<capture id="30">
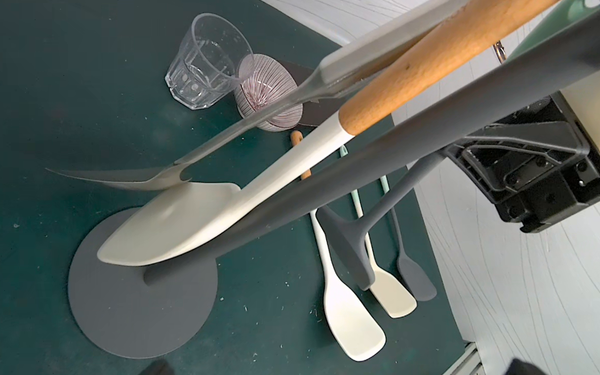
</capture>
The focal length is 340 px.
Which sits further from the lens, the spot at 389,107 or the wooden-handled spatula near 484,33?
spot at 389,107
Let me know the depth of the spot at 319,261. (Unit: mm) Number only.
532
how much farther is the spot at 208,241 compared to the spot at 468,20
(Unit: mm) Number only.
157
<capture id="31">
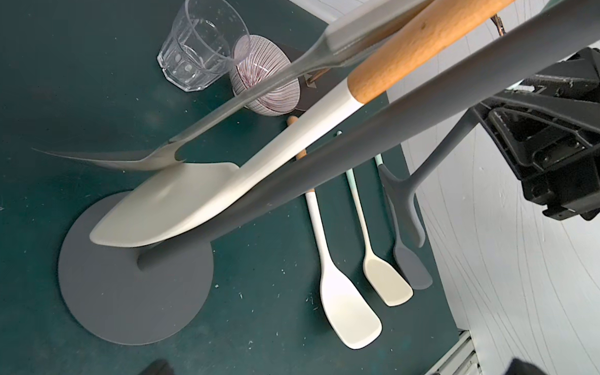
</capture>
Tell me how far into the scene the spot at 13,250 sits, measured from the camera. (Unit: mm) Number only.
298
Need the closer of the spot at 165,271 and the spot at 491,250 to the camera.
spot at 165,271
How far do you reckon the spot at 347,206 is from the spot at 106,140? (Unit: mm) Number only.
377
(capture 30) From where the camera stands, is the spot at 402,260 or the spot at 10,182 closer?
spot at 10,182
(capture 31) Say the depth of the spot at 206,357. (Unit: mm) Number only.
369
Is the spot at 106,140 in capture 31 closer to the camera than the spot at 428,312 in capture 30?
yes
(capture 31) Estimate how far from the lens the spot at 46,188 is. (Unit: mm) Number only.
326
